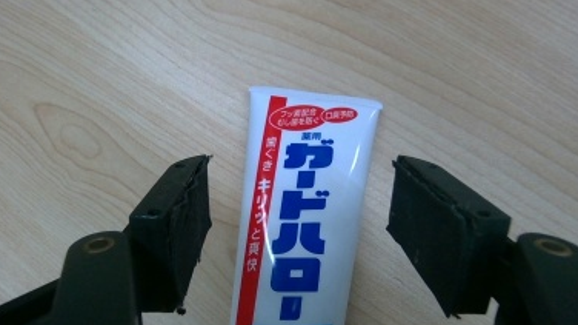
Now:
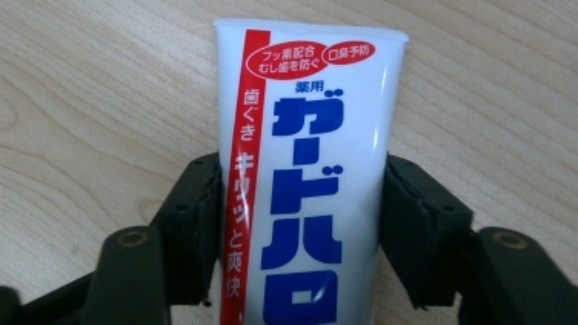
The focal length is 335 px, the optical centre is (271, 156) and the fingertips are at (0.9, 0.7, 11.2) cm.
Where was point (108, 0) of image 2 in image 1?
[168, 70]
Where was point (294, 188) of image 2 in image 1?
[296, 203]
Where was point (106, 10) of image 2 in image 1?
[167, 77]
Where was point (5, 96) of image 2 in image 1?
[93, 134]
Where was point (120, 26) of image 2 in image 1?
[176, 88]
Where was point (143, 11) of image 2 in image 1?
[192, 78]
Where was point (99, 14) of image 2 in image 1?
[161, 80]
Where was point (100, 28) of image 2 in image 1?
[162, 89]
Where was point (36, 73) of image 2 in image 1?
[115, 119]
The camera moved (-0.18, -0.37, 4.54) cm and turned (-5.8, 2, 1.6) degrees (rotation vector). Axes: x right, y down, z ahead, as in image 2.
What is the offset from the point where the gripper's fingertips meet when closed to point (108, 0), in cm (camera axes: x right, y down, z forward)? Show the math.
Match in image 1: (168, 70)
Lens distortion: small
With the camera's turn undone = (168, 70) rotated by (5.8, -2, -1.6) degrees = (149, 35)
Disparity in x = 149 − 108 = 41 px
Pixels from centre = 149 − 271 = -122 px
Depth = (focal length × move right − pixels from centre × move ahead) / disparity = (335 × (-0.18) − (-122) × 4.54) / 41 = (-60.3 − (-553.88)) / 41 = 493.58 / 41 = 12.0 cm
Right of the camera = (x − centre x) × depth / focal length = (108 − 271) × 12.0 / 335 = -5.8 cm
Down from the camera = (y − centre y) × depth / focal length = (0 − 156) × 12.0 / 335 = -5.6 cm
Offset = (right, down, depth) − fingertips = (-5.8, -5.6, 12.0) − (0.9, 0.7, 11.2) = (-6.7, -6.3, 0.8) cm
Between the fingers? no
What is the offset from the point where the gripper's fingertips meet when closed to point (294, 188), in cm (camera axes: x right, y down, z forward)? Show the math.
Match in image 1: (296, 203)
Lens distortion: small
With the camera's turn undone = (296, 203) rotated by (5.8, -2, -1.6) degrees = (285, 168)
Disparity in y = 168 − 188 = -20 px
Pixels from centre = 168 − 156 = 12 px
Depth = (focal length × move down − pixels from centre × move ahead) / disparity = (335 × (-0.37) − 12 × 4.54) / (-20) = (-123.95 − 54.48) / (-20) = -178.43 / (-20) = 8.9 cm
Right of the camera = (x − centre x) × depth / focal length = (294 − 271) × 8.9 / 335 = 0.6 cm
Down from the camera = (y − centre y) × depth / focal length = (188 − 156) × 8.9 / 335 = 0.9 cm
Offset = (right, down, depth) − fingertips = (0.6, 0.9, 8.9) − (0.9, 0.7, 11.2) = (-0.3, 0.2, -2.3) cm
Between the fingers? yes
